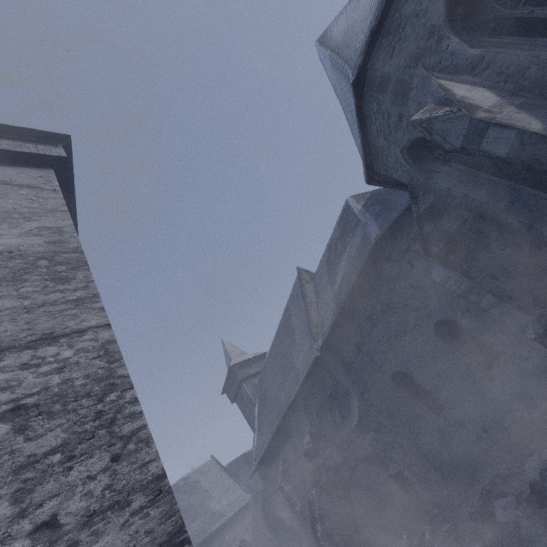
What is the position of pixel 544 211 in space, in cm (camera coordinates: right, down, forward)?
(506, -116, 511)

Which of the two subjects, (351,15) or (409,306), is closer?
(351,15)

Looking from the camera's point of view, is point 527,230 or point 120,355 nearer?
point 120,355

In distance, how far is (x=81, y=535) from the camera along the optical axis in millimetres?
2426

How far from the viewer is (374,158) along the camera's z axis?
7.32 meters

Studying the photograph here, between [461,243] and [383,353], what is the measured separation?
253 inches

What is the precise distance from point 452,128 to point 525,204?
2.70 m

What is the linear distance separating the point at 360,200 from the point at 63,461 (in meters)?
14.3

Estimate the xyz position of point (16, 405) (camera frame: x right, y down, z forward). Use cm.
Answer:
(-290, 149, 309)

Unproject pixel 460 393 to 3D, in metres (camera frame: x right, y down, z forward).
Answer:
(6.33, 4.07, 9.27)

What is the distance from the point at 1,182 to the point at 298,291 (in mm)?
15024

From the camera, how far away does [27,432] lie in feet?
9.57

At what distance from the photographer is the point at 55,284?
469cm

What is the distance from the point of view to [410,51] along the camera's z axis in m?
5.01

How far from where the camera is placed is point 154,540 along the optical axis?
2.52 metres

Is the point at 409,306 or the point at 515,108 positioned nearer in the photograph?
the point at 515,108

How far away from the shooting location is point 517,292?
5492 mm

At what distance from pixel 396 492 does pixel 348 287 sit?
28.5 feet

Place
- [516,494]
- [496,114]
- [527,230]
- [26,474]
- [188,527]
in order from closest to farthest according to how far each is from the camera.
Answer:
[26,474] < [496,114] < [527,230] < [516,494] < [188,527]

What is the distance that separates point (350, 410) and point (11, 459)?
1155 centimetres

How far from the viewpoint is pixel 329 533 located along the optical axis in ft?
28.7

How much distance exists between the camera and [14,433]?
9.44 feet

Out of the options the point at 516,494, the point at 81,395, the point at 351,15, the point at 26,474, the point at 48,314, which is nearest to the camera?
the point at 26,474
